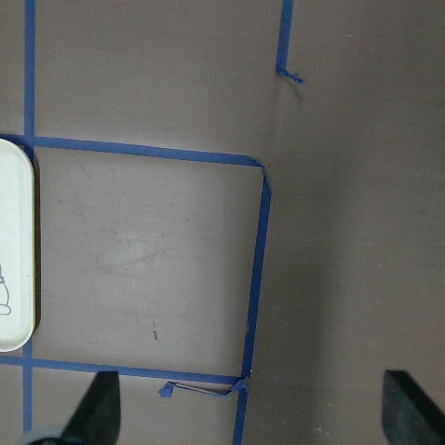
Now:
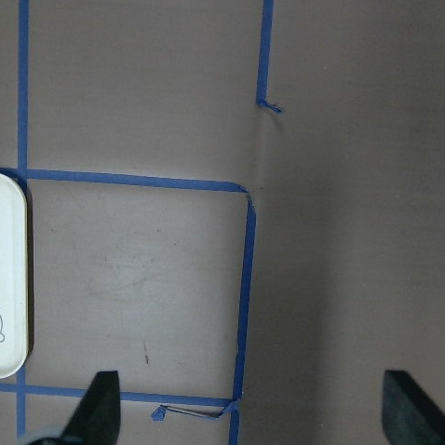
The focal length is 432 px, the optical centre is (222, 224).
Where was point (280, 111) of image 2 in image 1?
[301, 81]
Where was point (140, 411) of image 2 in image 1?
[147, 386]
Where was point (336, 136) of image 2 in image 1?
[358, 110]
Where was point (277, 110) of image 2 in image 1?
[298, 80]
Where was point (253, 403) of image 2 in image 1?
[262, 381]
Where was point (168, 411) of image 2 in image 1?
[175, 388]
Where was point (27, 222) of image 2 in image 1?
[34, 192]
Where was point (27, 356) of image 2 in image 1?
[34, 329]
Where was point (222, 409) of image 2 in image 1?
[229, 386]
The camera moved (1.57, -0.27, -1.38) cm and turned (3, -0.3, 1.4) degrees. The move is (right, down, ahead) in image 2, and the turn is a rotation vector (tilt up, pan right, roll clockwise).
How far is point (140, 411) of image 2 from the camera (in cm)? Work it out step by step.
In image 1: (147, 386)
Lens distortion: small
With the camera's turn undone = (147, 386) rotated by (-3, 0.3, -1.4) degrees = (152, 414)
Disparity in x = 152 - 140 = 12 px
Pixels from centre = 152 - 222 = -70 px
Depth = (focal length · move right - pixels from centre · move ahead) / disparity = (432 · 1.57 - (-70) · (-1.38)) / 12 = (678.24 - 96.6) / 12 = 581.64 / 12 = 48.5 cm
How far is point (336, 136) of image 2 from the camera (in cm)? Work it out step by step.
In image 1: (358, 110)
Lens distortion: small
With the camera's turn undone = (358, 110) rotated by (-3, 0.3, -1.4) degrees = (356, 130)
Disparity in x = 356 - 336 = 20 px
Pixels from centre = 356 - 222 = 134 px
Depth = (focal length · move right - pixels from centre · move ahead) / disparity = (432 · 1.57 - 134 · (-1.38)) / 20 = (678.24 - (-184.92)) / 20 = 863.16 / 20 = 43.2 cm
